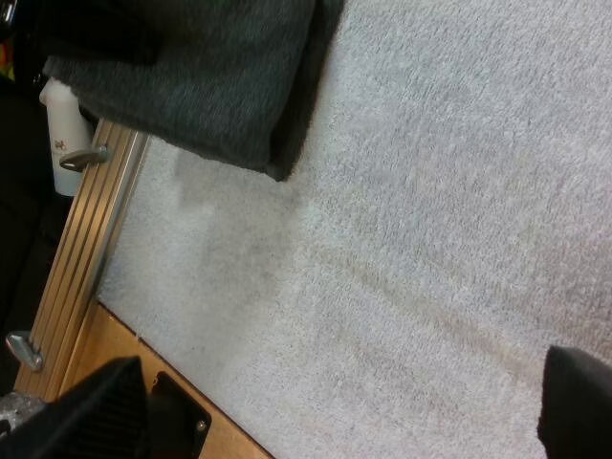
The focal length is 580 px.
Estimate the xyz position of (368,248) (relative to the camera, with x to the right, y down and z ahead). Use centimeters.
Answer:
(3.8, 0.7, 40.0)

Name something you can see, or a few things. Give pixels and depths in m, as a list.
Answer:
- folded towel [192,77]: 0.408 m
- metal rail [91,249]: 0.669 m

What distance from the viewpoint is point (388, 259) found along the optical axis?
1.275ft

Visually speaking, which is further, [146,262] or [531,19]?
[146,262]

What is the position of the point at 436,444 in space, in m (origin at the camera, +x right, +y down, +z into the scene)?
(0.075, 0.125, 0.356)

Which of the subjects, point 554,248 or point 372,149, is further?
point 372,149

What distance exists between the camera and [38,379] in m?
0.728

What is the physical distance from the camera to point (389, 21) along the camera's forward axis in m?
0.406

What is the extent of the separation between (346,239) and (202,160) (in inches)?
7.59

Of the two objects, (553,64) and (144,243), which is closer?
(553,64)

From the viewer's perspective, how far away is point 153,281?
0.579 meters

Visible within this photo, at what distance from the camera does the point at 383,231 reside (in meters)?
0.393

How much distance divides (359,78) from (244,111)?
0.086 m

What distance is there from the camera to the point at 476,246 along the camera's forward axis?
13.72 inches

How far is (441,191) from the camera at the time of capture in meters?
0.367

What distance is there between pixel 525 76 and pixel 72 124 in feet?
2.339

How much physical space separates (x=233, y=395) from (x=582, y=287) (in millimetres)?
293

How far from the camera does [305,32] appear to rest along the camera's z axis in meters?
0.426
